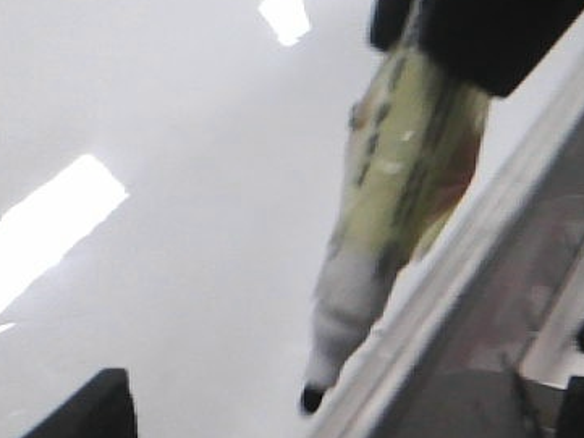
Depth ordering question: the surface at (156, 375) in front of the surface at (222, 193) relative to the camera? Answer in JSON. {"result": true}
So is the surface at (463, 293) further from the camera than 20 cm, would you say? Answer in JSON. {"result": true}
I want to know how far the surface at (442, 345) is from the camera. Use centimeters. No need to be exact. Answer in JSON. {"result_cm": 35}
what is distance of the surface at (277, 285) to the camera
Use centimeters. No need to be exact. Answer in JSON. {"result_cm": 34}
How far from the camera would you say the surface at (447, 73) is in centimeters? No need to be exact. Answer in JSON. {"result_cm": 15}
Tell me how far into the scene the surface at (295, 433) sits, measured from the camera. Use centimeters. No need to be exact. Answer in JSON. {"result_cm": 30}
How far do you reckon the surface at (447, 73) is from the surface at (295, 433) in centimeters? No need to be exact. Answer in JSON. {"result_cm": 19}
